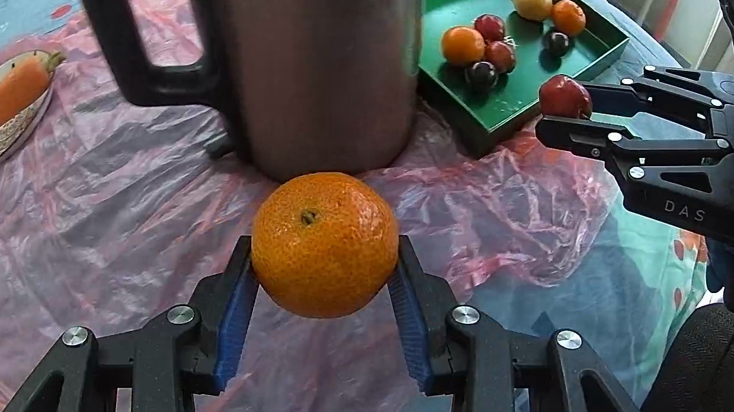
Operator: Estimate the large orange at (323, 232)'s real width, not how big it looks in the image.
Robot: 42 mm.
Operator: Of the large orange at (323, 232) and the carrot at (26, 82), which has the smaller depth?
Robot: The large orange.
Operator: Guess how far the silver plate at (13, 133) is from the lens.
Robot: 297 mm.
